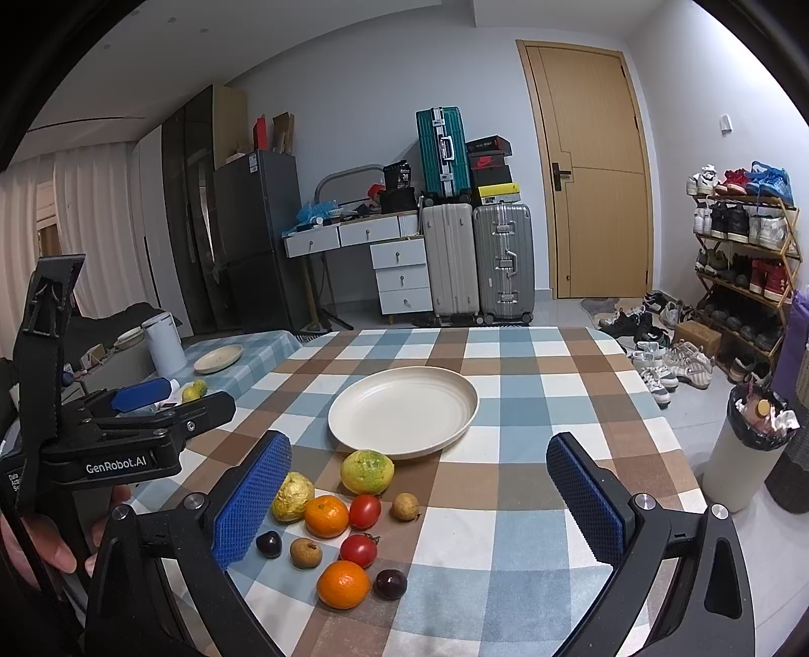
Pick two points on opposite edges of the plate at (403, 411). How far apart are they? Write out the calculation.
Actual size ≈ 19.5 cm
Edge pixels: (328, 423), (478, 403)
Size in the image = √((478 - 328)² + (423 - 403)²) = 151 px
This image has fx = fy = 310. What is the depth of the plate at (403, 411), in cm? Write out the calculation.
Depth = focal length · actual size / size in the image = 310 · 19.5 / 151 = 40.0 cm
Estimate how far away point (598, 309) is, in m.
1.993
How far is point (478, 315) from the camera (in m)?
1.957
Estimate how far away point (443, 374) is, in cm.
46.6
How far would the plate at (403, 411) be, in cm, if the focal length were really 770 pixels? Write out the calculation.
Depth = focal length · actual size / size in the image = 770 · 19.5 / 151 = 99.4 cm
